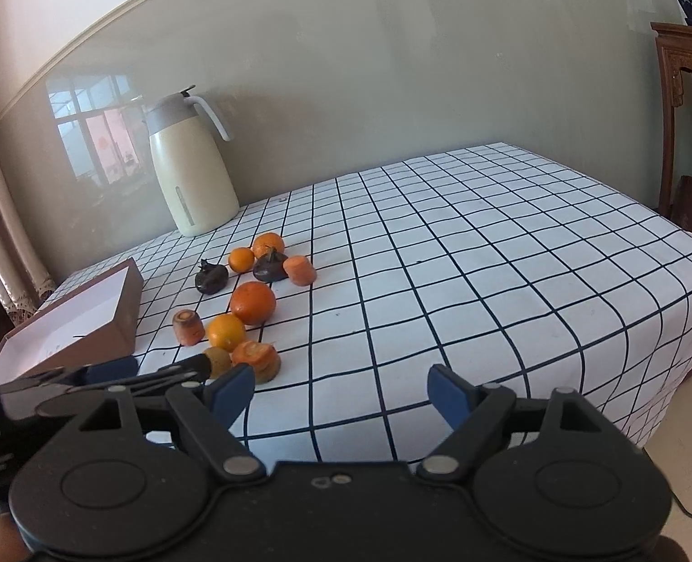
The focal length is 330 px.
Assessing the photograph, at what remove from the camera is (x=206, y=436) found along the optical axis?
0.063 meters

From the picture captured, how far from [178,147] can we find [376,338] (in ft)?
1.634

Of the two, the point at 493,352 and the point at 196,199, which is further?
the point at 196,199

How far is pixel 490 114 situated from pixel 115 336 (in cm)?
77.9

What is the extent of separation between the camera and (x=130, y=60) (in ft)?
1.632

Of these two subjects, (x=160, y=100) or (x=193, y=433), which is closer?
(x=193, y=433)

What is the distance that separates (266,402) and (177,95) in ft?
1.802

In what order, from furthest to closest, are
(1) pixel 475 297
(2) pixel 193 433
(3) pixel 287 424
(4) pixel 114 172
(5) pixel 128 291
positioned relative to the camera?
(4) pixel 114 172, (5) pixel 128 291, (1) pixel 475 297, (3) pixel 287 424, (2) pixel 193 433

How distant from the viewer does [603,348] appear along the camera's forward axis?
0.183 m

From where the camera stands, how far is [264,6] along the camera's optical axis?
485 millimetres

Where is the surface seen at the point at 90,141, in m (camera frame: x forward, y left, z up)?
(0.571, 0.596, 0.331)

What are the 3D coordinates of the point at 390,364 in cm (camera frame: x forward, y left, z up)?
(22.8, -3.1, -5.8)

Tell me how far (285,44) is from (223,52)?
0.415ft

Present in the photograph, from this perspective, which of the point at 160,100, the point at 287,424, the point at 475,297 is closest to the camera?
the point at 287,424

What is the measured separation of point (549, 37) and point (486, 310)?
74.9 centimetres

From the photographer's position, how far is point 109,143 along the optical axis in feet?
1.913

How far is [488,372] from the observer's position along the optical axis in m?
0.197

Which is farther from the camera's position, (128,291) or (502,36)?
(502,36)

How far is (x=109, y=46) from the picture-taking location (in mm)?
467

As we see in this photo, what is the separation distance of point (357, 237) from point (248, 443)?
0.277 meters

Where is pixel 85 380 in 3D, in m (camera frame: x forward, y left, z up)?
(0.165, 0.171, -0.064)

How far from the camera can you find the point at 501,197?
1.345ft

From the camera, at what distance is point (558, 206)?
0.352 meters
